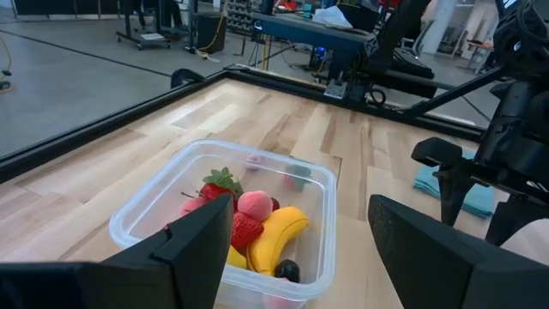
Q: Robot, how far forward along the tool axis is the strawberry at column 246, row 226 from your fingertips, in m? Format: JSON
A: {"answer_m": 0.148}
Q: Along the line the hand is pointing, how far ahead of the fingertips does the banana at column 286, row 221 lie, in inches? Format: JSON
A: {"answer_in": 6.6}
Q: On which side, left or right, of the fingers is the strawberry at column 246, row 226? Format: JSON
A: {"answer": "left"}
